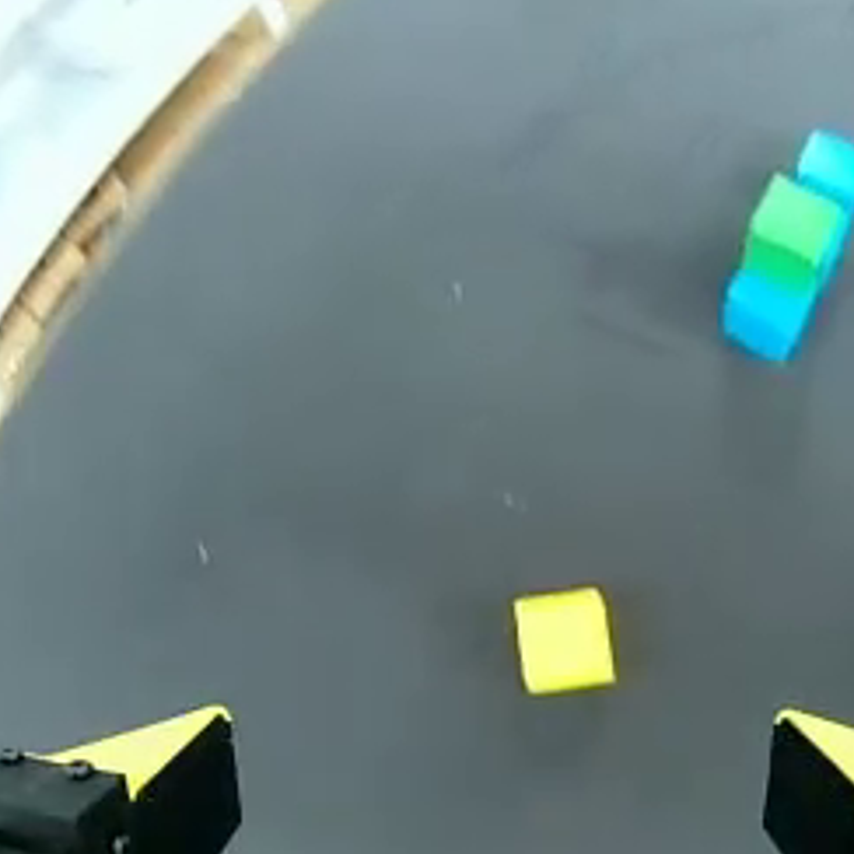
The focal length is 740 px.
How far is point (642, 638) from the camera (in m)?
0.275
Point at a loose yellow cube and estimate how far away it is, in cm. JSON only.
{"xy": [568, 635], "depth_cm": 25.3}
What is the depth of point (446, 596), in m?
0.295
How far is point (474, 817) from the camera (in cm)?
26.3
